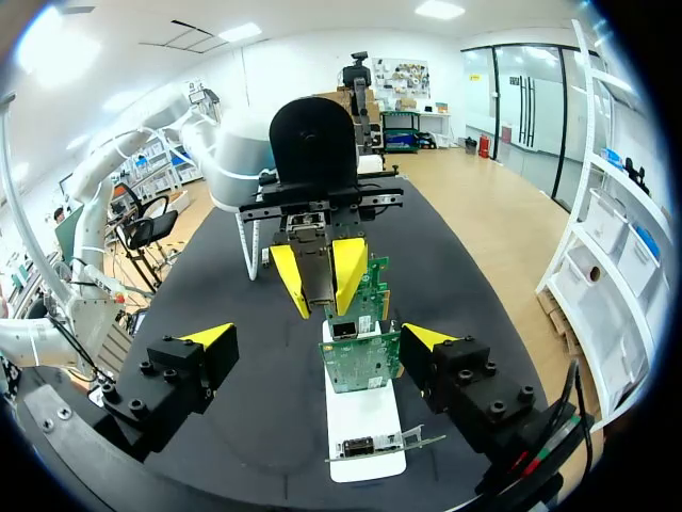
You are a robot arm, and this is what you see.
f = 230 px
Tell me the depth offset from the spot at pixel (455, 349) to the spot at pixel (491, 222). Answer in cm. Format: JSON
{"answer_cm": 160.4}
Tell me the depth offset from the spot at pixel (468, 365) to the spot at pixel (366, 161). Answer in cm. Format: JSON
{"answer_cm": 228.7}
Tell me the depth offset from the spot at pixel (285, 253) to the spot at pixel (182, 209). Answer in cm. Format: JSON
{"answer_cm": 268.2}
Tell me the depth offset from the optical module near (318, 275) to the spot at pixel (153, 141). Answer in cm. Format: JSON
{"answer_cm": 311.7}
